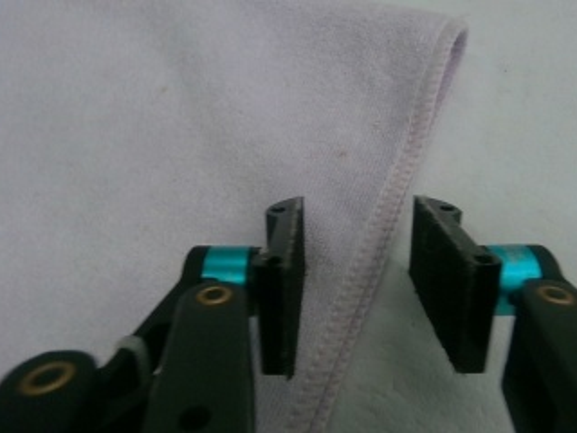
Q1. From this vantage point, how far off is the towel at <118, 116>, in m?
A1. 0.149 meters

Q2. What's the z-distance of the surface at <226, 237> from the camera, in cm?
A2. 11.2 centimeters

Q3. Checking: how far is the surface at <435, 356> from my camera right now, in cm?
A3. 9.7 centimeters

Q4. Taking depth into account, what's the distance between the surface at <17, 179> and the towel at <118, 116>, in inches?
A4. 1.6 inches

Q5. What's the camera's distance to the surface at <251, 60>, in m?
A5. 0.151 meters

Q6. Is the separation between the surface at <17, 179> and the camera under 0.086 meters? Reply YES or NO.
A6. NO

